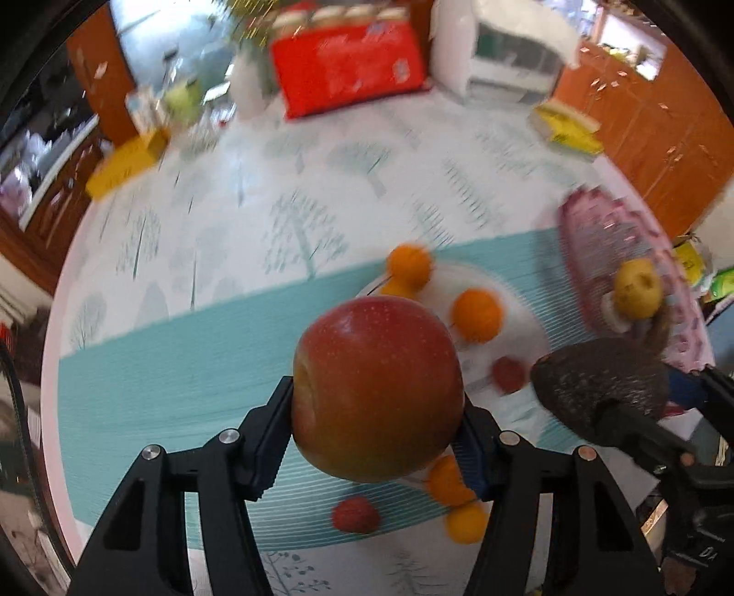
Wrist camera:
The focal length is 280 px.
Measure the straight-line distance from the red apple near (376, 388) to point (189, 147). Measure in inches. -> 19.9 inches
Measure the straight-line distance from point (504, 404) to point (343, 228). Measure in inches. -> 9.0 inches
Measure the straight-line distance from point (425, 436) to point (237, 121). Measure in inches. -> 23.0 inches
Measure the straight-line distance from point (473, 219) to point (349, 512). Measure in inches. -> 12.0 inches
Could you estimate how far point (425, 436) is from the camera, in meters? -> 0.076 meters
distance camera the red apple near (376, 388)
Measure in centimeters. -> 7.3 centimeters
